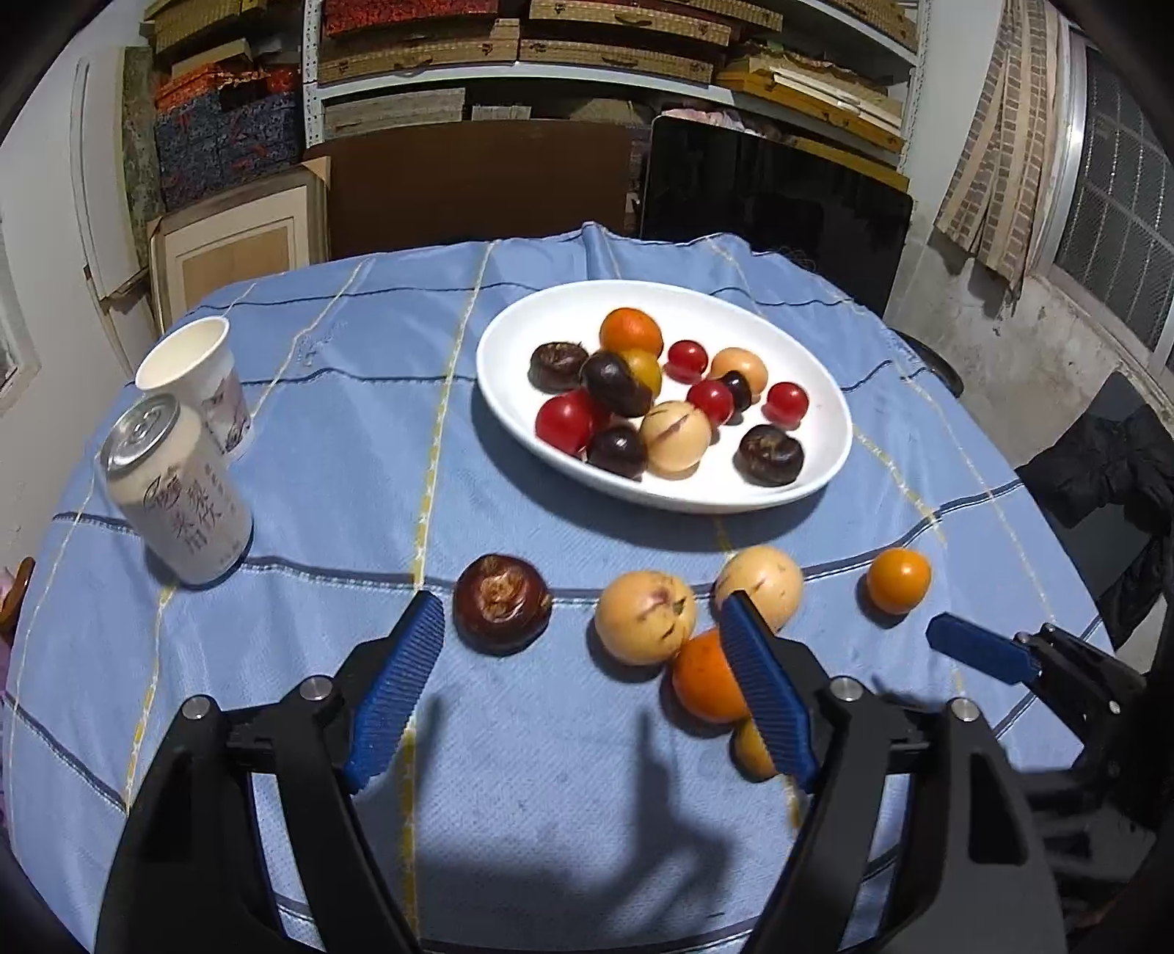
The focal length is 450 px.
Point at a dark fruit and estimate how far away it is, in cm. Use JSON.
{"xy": [503, 601], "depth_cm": 17.7}
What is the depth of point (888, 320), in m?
1.400
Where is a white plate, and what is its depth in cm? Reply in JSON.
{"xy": [564, 312], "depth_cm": 34.4}
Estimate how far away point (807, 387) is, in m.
0.313
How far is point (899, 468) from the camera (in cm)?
27.1
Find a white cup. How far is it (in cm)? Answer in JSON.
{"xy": [205, 356], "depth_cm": 18.4}
